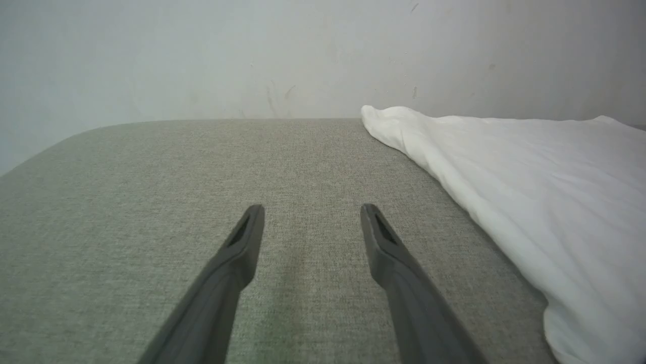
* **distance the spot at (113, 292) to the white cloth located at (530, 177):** 0.275 m.
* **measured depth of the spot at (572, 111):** 0.464 m.
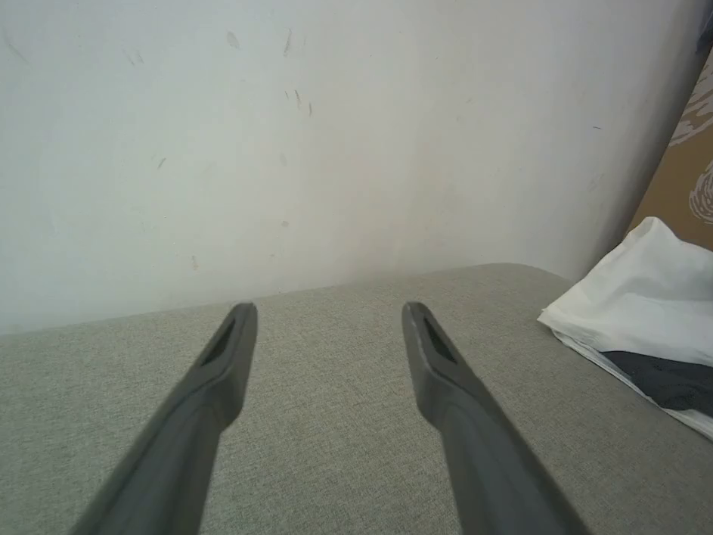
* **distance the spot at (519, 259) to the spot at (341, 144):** 0.539 m.
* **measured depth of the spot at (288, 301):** 0.395 m.
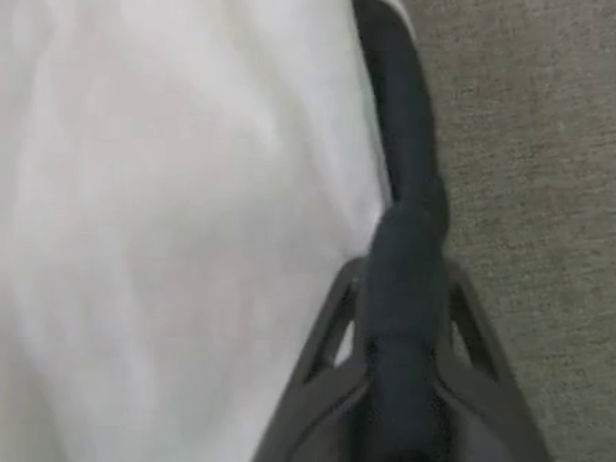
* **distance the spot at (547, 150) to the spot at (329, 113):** 0.051 m.
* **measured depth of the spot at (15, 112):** 0.152 m.
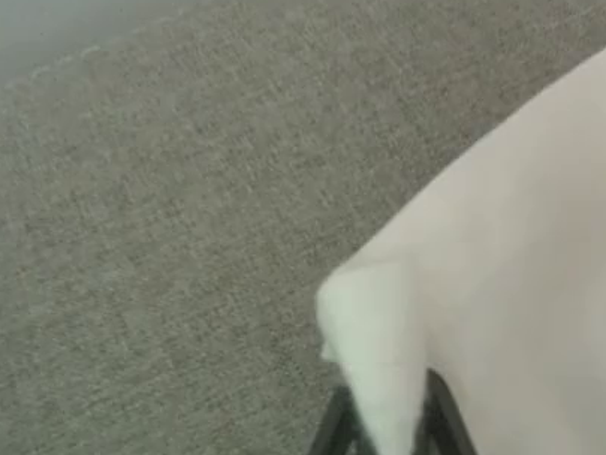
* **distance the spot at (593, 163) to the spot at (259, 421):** 0.079 m.
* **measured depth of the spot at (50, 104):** 0.175 m.
